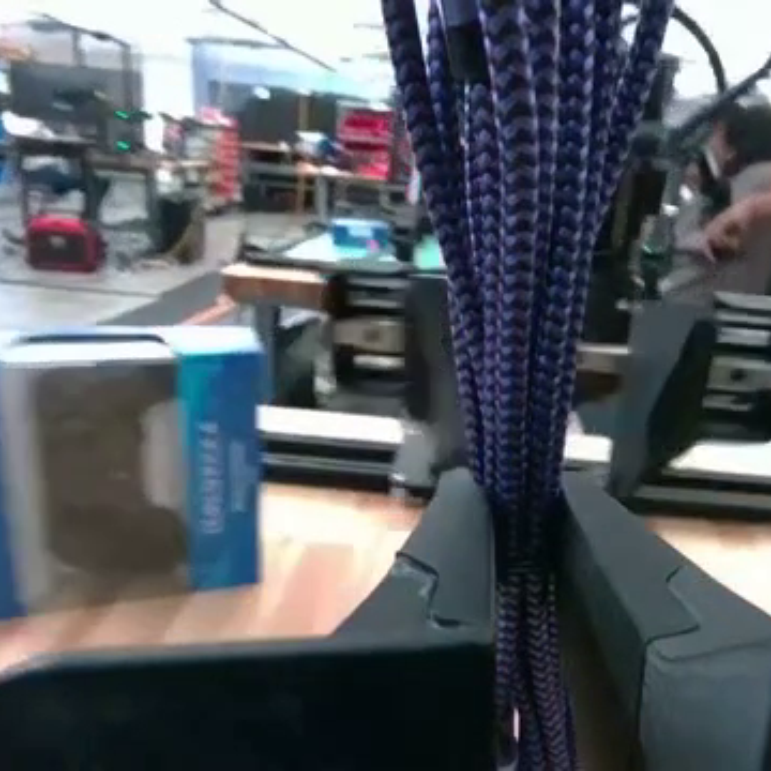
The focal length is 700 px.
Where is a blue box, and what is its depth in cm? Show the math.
Location: (91, 420)
Edges: (87, 330), (91, 595)
Size in the image = √((91 - 87)² + (595 - 330)²) = 265 px
Physical size ≈ 17.1 cm
Depth = focal length · physical size / size in the image = 700 · 17.1 / 265 = 45.2 cm
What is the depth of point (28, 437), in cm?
39.9
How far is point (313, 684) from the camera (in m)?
0.04
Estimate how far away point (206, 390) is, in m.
0.42
